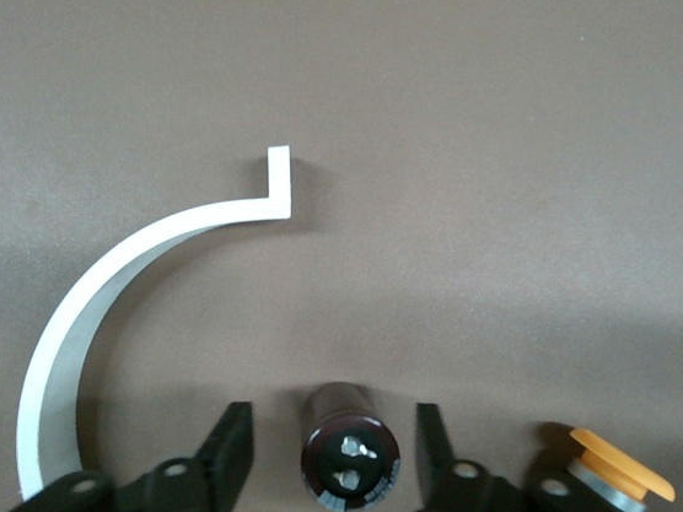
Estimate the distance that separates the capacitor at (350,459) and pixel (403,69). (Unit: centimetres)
approx 14.8 centimetres
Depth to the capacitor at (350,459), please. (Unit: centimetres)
13.4 centimetres or so.
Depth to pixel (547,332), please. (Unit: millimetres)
Close to 191 millimetres.
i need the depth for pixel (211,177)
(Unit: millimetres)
Looks like 184 millimetres.
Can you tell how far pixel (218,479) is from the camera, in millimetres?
That's 124 millimetres.
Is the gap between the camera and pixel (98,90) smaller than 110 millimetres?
no
